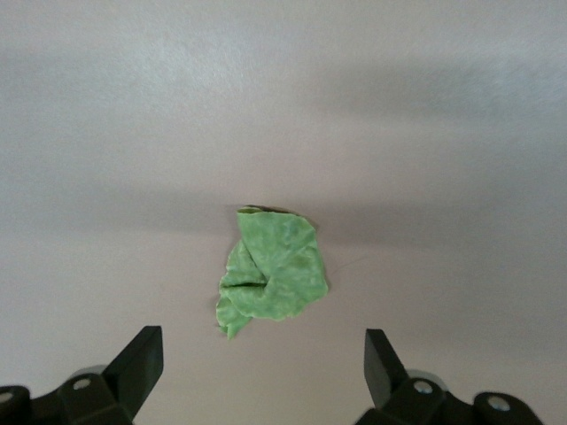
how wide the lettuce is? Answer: Around 8.5 cm
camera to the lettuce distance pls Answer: Around 28.4 cm
